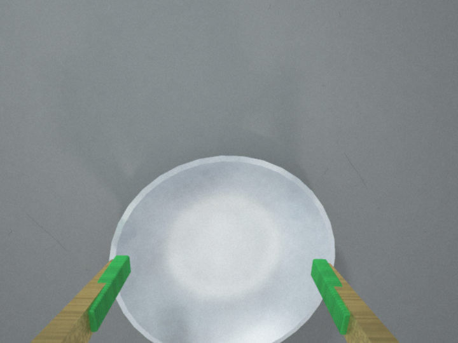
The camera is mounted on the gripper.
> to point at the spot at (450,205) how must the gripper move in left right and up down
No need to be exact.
Right: 7 inches, up: 0 inches.
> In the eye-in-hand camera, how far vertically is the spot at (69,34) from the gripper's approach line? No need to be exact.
Up: 5 inches.
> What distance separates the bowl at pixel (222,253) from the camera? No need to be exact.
6 inches.
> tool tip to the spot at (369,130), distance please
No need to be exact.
5 inches.
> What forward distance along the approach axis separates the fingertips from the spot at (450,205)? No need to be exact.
2 inches.
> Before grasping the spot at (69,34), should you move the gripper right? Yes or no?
No.
